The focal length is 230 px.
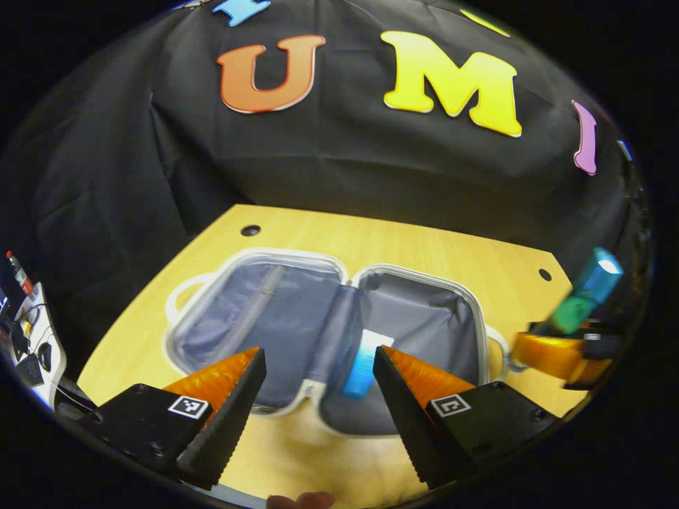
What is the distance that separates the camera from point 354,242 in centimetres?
51.6

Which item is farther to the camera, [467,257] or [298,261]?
[467,257]

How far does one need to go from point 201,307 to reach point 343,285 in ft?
0.68

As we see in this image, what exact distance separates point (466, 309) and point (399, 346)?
0.431 feet

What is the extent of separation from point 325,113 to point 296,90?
105mm

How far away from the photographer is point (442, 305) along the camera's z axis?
349 millimetres

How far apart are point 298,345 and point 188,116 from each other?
724 millimetres

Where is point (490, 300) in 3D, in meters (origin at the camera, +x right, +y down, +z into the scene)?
(0.321, 0.107, 0.387)

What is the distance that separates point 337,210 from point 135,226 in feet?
2.20

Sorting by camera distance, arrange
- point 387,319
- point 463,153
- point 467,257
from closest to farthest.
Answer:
point 387,319, point 463,153, point 467,257

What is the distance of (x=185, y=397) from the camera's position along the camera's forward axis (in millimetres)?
58

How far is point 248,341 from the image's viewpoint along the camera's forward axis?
248mm

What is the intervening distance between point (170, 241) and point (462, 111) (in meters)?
0.98

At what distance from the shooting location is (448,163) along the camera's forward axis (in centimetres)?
44.5

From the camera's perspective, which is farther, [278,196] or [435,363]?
[278,196]

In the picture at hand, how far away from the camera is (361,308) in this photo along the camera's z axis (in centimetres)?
32.6

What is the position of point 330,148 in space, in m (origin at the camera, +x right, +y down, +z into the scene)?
(-0.017, -0.289, 0.485)

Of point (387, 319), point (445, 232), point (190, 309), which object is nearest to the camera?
point (190, 309)

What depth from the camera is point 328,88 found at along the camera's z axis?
1.237 feet

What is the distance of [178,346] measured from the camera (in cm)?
21.2

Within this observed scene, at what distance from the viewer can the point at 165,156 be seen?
0.49 metres

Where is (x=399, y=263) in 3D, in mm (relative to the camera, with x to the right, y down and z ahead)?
(130, 21, 467)

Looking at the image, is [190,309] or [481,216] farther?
[481,216]
